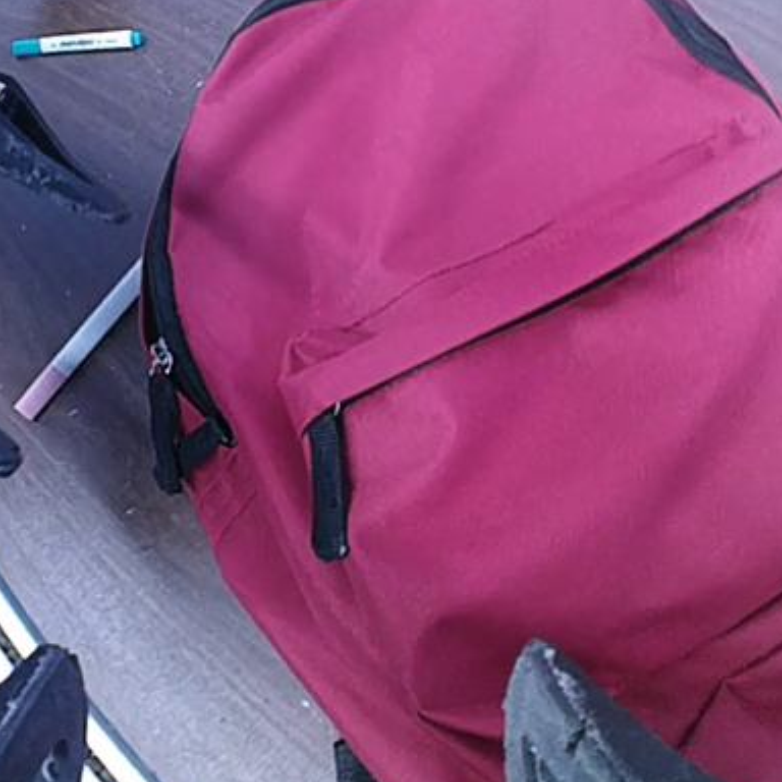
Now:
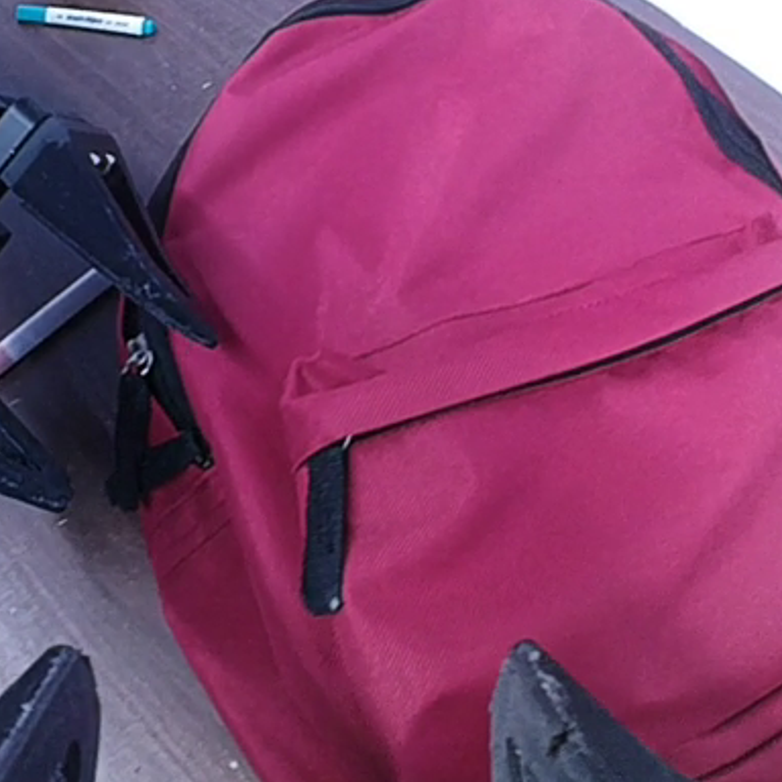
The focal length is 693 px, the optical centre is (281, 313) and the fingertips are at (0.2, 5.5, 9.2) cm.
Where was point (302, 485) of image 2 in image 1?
[307, 451]
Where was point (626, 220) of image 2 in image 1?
[597, 148]
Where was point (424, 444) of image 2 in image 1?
[406, 400]
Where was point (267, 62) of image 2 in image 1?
[235, 65]
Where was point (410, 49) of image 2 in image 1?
[366, 24]
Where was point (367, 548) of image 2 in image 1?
[366, 498]
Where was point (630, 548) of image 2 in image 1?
[610, 469]
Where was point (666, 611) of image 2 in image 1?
[653, 525]
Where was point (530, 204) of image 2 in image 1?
[498, 152]
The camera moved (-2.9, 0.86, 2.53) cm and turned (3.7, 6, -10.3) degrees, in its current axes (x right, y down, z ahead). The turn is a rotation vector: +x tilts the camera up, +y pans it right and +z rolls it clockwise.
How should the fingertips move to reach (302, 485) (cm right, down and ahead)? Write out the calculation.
Match in image 1: (307, 451)
Lens distortion: small
Without the rotation = (307, 451) rotated by (-3.7, -6, 10.3) degrees = (205, 494)
Disparity in x = 205 - 302 = -97 px
Pixels from centre = 205 - 281 = -76 px
Depth = (focal length * move right - pixels from centre * move ahead) / disparity = (693 * (-2.9) - (-76) * 2.53) / (-97) = (-2009.7 - (-192.28)) / (-97) = -1817.42 / (-97) = 18.7 cm
Right of the camera = (x - centre x) * depth / focal length = (302 - 281) * 18.7 / 693 = 0.6 cm
Down from the camera = (y - centre y) * depth / focal length = (485 - 313) * 18.7 / 693 = 4.6 cm
From the fingertips = (right, down, depth) - fingertips = (0.6, 4.6, 18.7) - (0.2, 5.5, 9.2) = (0.4, -0.9, 9.5) cm
Would closing now pinch that exact spot? no
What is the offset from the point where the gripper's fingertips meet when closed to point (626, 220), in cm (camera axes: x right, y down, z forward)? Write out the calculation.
Match in image 1: (597, 148)
Lens distortion: large, but it mostly cancels out here
Without the rotation = (597, 148) rotated by (-3.7, -6, 10.3) degrees = (529, 250)
Disparity in x = 529 - 626 = -97 px
Pixels from centre = 529 - 281 = 248 px
Depth = (focal length * move right - pixels from centre * move ahead) / disparity = (693 * (-2.9) - 248 * 2.53) / (-97) = (-2009.7 - 627.44) / (-97) = -2637.14 / (-97) = 27.2 cm
Right of the camera ~ 14.9 cm
Down from the camera ~ -4.0 cm
From the fingertips = (right, down, depth) - fingertips = (14.9, -4.0, 27.2) - (0.2, 5.5, 9.2) = (14.7, -9.5, 18.0) cm
Would closing now pinch that exact spot? no
